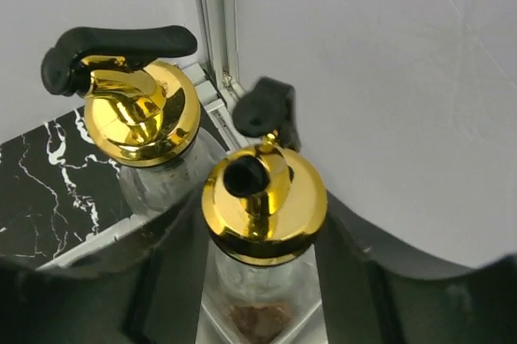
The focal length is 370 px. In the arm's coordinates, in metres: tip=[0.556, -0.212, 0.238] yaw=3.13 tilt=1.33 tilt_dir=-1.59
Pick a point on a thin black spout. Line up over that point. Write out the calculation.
Thin black spout: pixel (261, 109)
Where the gripper would land: (258, 193)
Gap right in the image ≈ 0.000 m
Gap up in the image ≈ 0.005 m
Image right, in the arm's axes = (cos(yaw), sin(yaw)) = (cos(3.13), sin(3.13)) = (-1.000, 0.012)
Image up, in the arm's axes = (-sin(yaw), cos(yaw)) = (-0.012, -1.000)
Move = gap right · image right + gap up · image up = 0.000 · (-1.000, 0.012) + 0.005 · (-0.012, -1.000) = (0.000, -0.005) m
New position = tip + move = (0.556, -0.212) + (0.000, -0.005) = (0.556, -0.217) m
Distance to move = √(0.000² + (-0.005)²) = 0.005 m
Lined up to begin with (within 0.02 m)? 0.005 < 0.02, so yes
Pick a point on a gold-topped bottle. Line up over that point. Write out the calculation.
Gold-topped bottle: pixel (264, 198)
Where the gripper would land: (258, 193)
Gap right in the image ≈ 0.001 m
Gap up in the image ≈ -0.017 m
Image right, in the arm's axes = (cos(yaw), sin(yaw)) = (cos(3.13), sin(3.13)) = (-1.000, 0.012)
Image up, in the arm's axes = (-sin(yaw), cos(yaw)) = (-0.012, -1.000)
Move = gap right · image right + gap up · image up = 0.001 · (-1.000, 0.012) + (-0.017) · (-0.012, -1.000) = (-0.001, 0.017) m
New position = tip + move = (0.556, -0.212) + (-0.001, 0.017) = (0.555, -0.195) m
Distance to move = √((-0.001)² + 0.017²) = 0.017 m
Lined up to begin with (within 0.02 m)? 0.017 < 0.02, so yes
